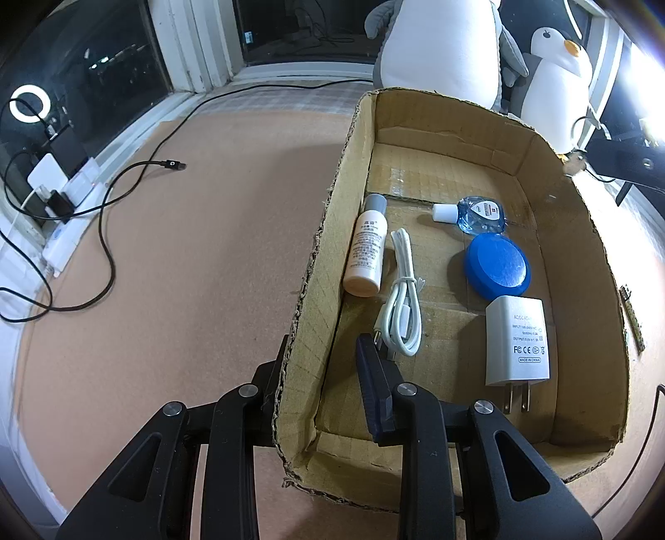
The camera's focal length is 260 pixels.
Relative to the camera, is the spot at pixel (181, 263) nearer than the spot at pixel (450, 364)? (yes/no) No
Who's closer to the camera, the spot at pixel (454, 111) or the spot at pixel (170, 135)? The spot at pixel (454, 111)
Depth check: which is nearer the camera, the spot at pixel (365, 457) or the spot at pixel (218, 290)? The spot at pixel (365, 457)
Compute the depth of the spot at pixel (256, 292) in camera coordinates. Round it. Roughly 16 cm
